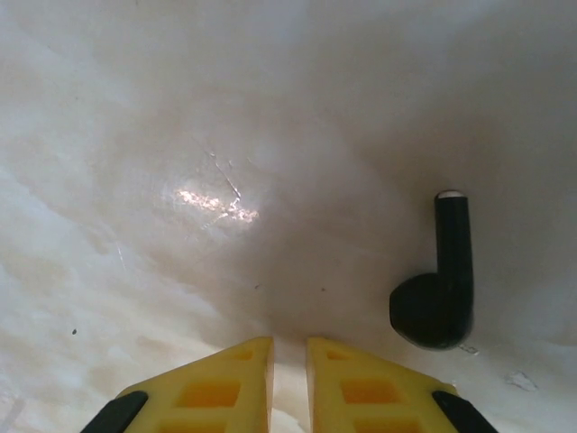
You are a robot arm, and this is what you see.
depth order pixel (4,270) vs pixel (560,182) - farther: pixel (4,270)
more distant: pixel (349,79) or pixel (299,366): pixel (299,366)
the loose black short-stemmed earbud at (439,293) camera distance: 7 centimeters
